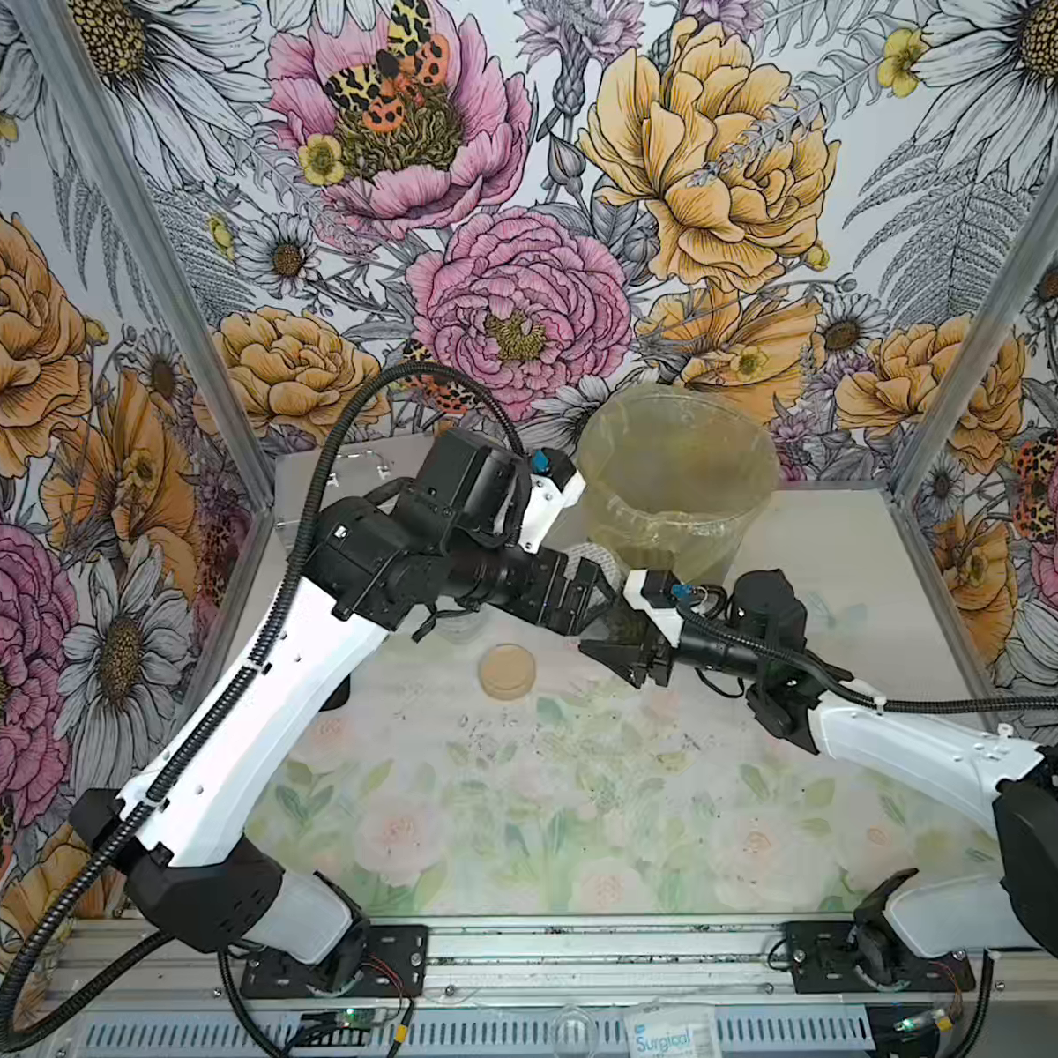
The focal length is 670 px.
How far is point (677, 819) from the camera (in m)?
0.862
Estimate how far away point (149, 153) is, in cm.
83.6
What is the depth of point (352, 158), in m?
0.849
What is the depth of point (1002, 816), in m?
0.445
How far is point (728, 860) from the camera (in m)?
0.826
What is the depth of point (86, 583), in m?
0.809
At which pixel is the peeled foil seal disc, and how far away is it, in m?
(578, 752), 0.916 m
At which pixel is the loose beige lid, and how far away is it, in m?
(506, 671), 0.996 m
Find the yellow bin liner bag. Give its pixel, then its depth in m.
(674, 475), 1.023 m
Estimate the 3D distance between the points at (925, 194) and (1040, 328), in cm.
24.9
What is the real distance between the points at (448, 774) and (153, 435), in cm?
62.5
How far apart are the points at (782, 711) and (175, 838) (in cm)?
50.5
